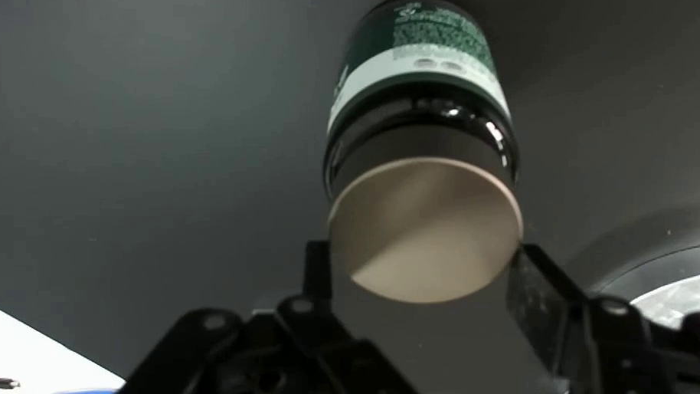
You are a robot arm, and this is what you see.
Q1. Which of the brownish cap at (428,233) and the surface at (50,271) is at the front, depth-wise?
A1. the brownish cap at (428,233)

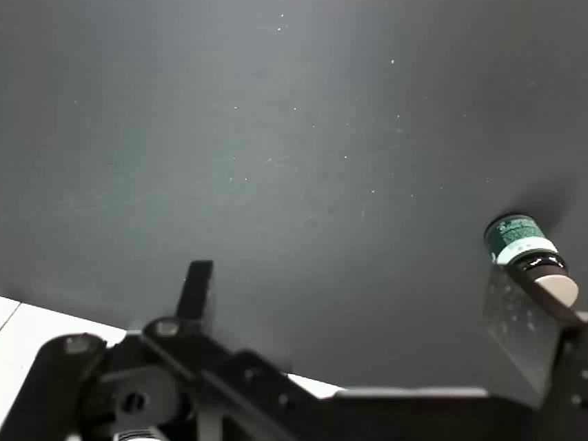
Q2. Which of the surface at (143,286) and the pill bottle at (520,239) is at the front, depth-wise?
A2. the pill bottle at (520,239)

